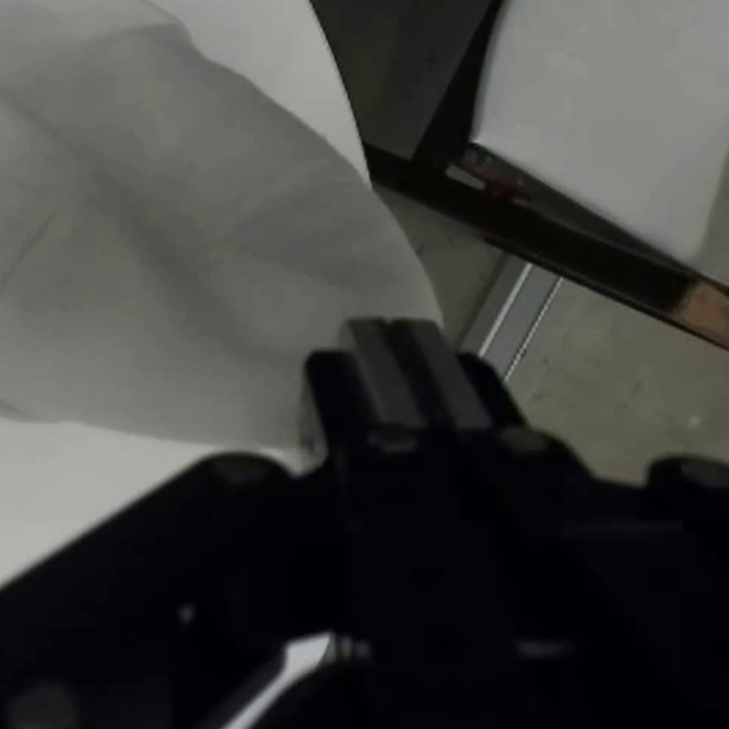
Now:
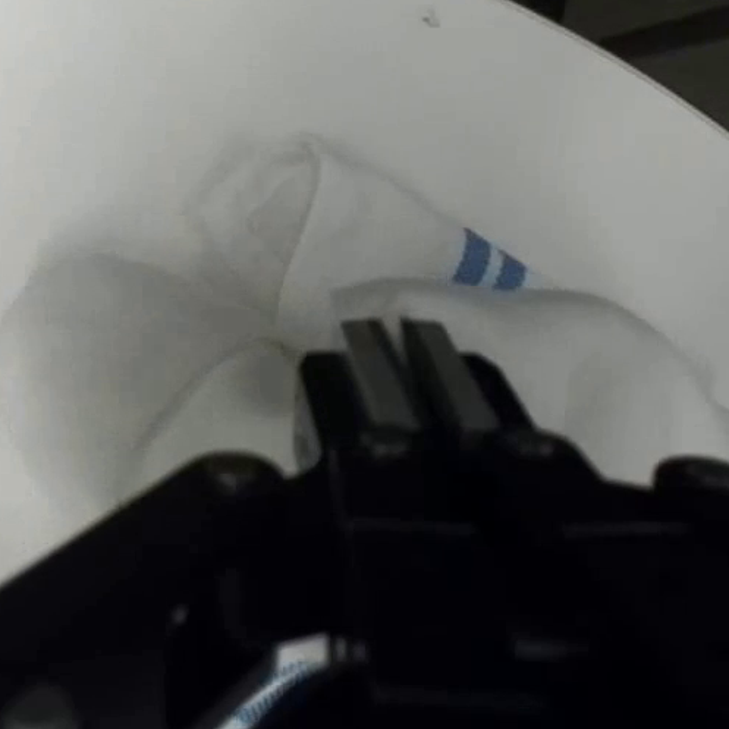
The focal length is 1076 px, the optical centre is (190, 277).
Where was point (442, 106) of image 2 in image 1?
out of view
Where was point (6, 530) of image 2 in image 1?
out of view
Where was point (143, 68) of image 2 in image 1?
out of view
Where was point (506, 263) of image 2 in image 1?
out of view
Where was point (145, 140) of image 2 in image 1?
out of view
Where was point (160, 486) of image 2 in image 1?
on the gripper
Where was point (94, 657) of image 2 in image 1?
on the gripper
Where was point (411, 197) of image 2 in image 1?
out of view
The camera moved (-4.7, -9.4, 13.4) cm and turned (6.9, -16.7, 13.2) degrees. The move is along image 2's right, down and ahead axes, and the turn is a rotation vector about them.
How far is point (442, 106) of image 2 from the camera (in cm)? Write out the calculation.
Same point in image 1: out of view, so can't triangulate
Estimated depth ≈ 35.1 cm
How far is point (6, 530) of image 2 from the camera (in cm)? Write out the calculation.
Same point in image 1: out of view, so can't triangulate
Estimated depth ≈ 34.5 cm
